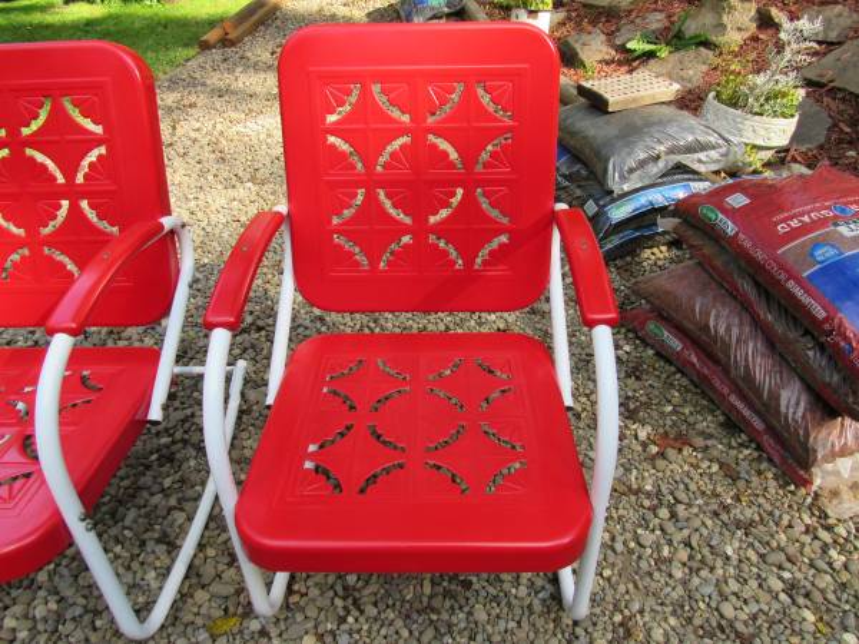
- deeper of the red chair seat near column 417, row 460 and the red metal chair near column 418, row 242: the red metal chair
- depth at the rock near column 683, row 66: 3.80m
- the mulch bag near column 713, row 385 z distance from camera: 2.09m
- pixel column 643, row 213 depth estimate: 2.54m
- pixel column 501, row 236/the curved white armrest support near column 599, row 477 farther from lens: pixel column 501, row 236
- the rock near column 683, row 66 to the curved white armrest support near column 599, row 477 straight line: 2.82m
